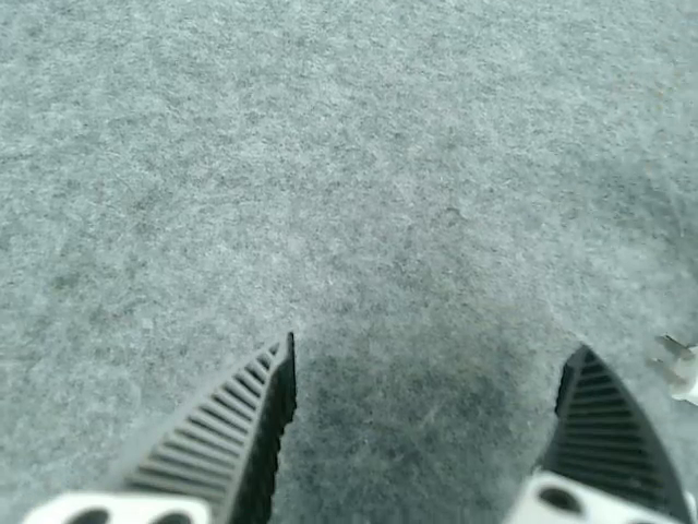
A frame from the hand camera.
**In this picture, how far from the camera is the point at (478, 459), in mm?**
158

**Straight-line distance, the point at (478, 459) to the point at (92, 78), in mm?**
185

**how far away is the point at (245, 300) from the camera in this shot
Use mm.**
162

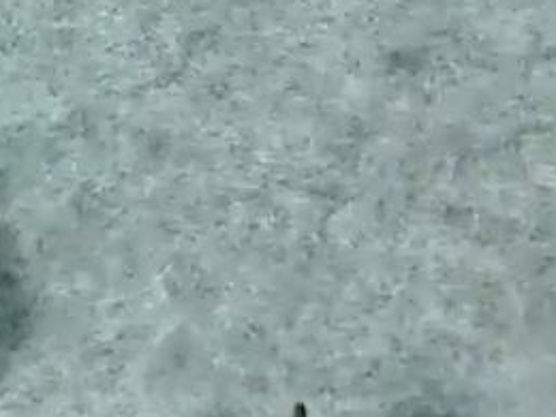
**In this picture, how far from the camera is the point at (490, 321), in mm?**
148

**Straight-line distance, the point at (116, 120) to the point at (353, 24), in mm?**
42

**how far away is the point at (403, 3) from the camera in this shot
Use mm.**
163

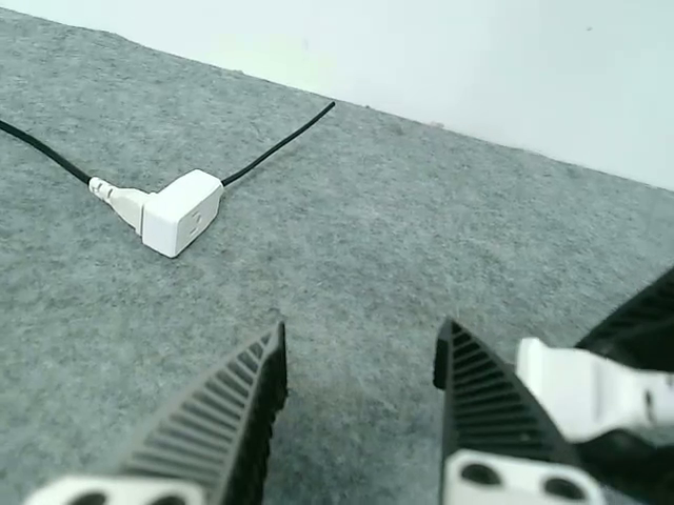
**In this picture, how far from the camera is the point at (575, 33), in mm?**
353

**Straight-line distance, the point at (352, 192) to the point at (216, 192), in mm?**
81

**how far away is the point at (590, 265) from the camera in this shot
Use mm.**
296

